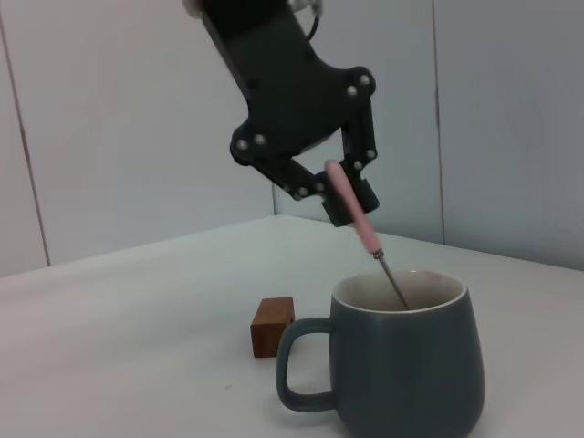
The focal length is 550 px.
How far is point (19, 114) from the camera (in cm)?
77.6
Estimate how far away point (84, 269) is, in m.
0.797
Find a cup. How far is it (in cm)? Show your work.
Pixel: (408, 374)
Edges: (278, 354), (480, 354)
Apparent size = 480 - 278 = 202 px
Real size ≈ 11.8 cm
Distance from the camera = focal length · real size / apparent size = 550 · 11.8 / 202 = 32.1 cm
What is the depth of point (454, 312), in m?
0.307
